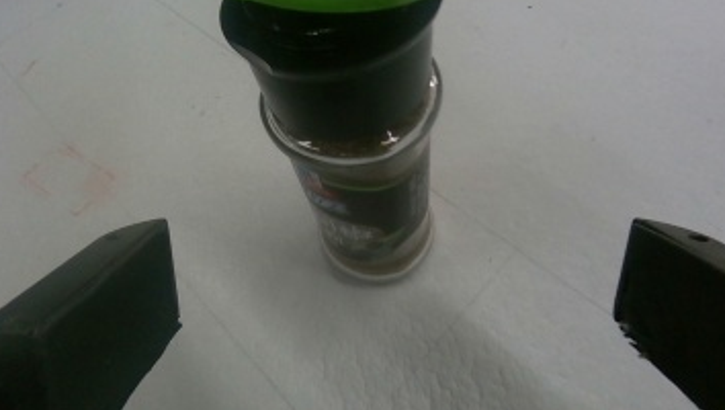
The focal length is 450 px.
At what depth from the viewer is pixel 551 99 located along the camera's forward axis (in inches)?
7.74

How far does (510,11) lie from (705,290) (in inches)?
7.63

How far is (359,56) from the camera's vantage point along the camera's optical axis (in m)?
0.072

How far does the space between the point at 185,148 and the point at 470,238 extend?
13.4 cm

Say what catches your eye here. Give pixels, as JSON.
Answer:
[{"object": "green ring", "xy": [324, 1]}]

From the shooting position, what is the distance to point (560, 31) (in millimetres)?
217

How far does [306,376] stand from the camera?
0.489 feet

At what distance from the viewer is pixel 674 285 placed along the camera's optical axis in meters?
0.078

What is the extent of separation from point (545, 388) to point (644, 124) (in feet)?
0.385

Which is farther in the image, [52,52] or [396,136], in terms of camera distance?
[52,52]

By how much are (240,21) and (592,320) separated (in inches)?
5.52

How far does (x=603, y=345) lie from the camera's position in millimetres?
144

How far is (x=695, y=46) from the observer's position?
8.00 inches

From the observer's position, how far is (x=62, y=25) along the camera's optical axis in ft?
0.870

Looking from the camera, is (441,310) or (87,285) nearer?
(87,285)

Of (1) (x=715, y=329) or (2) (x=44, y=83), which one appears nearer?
(1) (x=715, y=329)

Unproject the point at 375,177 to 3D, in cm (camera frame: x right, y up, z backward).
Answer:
(0.3, 0.6, -10.3)

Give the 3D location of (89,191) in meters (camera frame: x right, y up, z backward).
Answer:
(-0.124, 0.006, -0.199)
